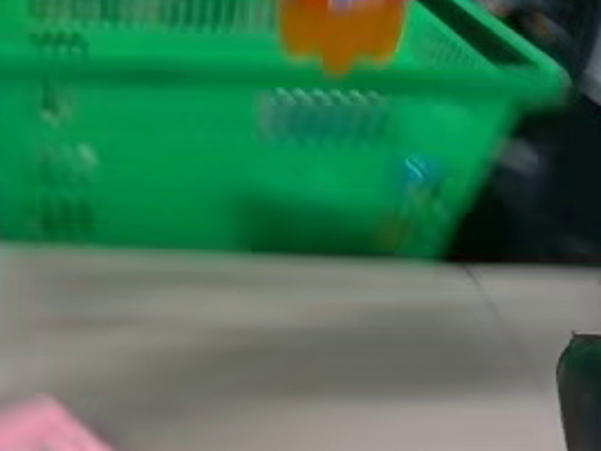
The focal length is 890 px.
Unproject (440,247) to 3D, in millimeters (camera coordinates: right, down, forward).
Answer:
(102, 19, 674)

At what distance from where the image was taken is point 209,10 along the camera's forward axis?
80.3 cm

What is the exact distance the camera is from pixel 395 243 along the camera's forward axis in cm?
66.3

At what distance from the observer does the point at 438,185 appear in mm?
643

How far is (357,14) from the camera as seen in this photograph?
0.396m

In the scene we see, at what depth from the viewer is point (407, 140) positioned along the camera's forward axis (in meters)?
0.618

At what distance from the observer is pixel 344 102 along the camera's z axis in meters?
0.589

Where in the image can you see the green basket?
(245, 108)

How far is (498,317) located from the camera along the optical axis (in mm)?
567

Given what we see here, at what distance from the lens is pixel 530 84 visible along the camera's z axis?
606 mm
